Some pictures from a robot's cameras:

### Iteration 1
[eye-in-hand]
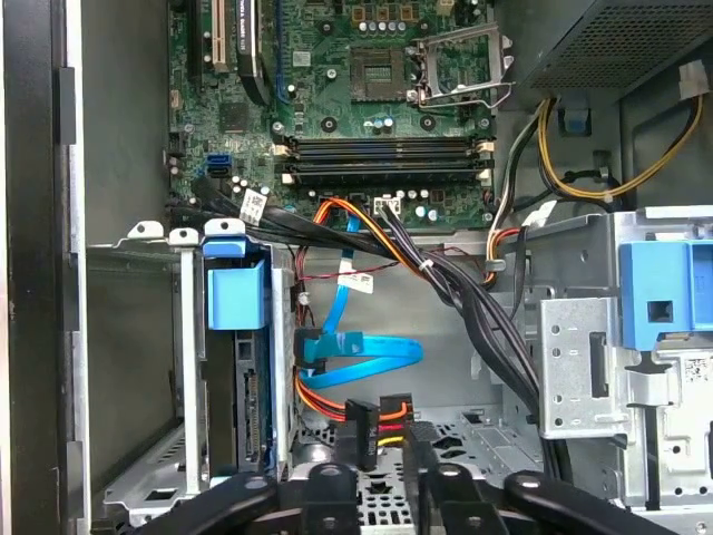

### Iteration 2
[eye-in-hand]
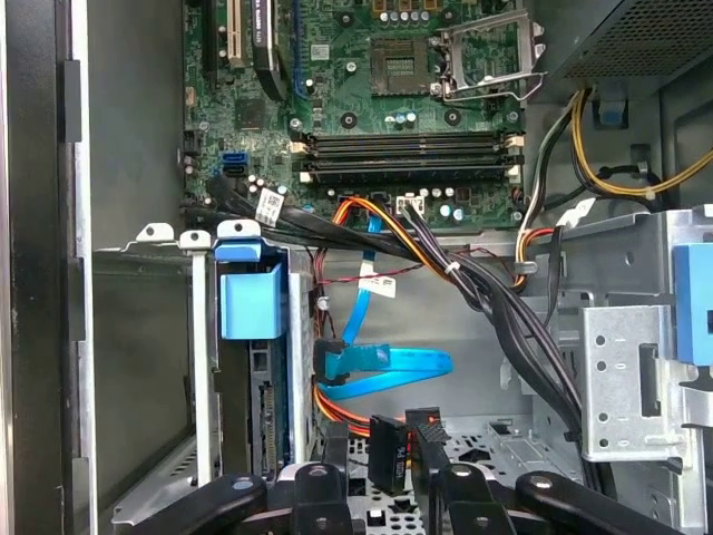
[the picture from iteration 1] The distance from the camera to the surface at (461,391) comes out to 0.353 meters.
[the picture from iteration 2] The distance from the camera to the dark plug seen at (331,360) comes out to 0.249 meters.
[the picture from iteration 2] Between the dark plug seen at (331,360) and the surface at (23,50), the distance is 0.193 meters.
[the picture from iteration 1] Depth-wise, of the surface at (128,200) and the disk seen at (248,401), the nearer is the disk seen at (248,401).
